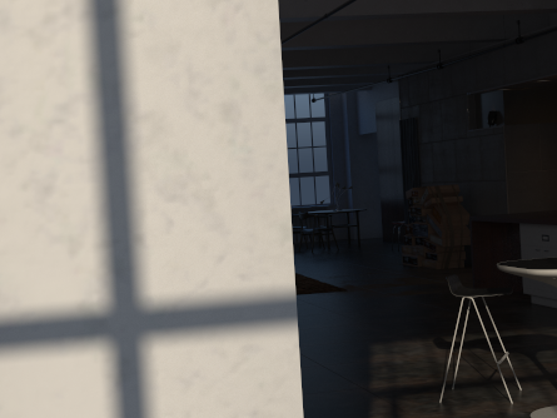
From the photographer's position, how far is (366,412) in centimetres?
727

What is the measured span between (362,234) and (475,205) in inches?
362

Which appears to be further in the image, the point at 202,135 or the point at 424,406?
the point at 424,406

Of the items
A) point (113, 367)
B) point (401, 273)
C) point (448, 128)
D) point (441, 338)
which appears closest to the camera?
point (113, 367)

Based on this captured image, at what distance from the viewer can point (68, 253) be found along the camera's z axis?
4.10 feet

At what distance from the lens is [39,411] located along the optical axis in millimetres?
1244

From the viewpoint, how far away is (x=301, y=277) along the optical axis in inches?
673

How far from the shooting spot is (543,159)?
1667 cm

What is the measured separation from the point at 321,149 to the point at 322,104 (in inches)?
43.1

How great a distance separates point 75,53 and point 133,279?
0.87ft

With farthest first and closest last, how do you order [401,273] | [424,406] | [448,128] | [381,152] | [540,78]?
[381,152] → [448,128] → [401,273] → [540,78] → [424,406]

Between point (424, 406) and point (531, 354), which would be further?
point (531, 354)

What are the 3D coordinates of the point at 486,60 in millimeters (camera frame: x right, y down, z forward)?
(3136, -2243, 16942)

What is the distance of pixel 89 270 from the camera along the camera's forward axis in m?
1.25

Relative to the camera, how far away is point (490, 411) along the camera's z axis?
710 centimetres

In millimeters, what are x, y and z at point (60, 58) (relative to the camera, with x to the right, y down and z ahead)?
(-246, -170, 1246)

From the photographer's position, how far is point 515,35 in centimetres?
1702

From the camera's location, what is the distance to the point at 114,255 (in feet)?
4.14

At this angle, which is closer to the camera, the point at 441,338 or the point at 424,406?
the point at 424,406

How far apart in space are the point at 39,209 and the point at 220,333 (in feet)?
0.83

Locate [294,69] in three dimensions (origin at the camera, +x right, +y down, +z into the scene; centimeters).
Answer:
(28, -245, 1952)

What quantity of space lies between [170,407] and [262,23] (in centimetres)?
46

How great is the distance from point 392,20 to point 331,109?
1043cm
